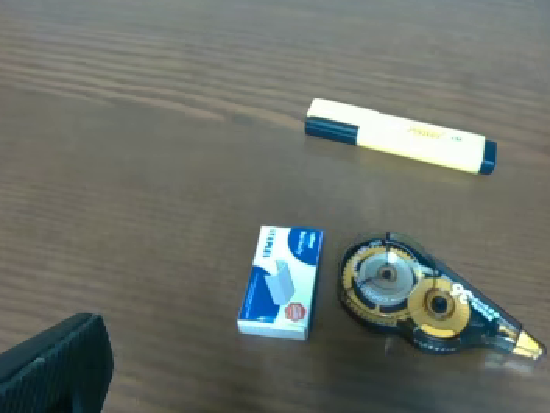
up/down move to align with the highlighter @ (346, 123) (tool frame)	4.1 cm down
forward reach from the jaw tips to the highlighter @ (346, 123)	21.7 cm
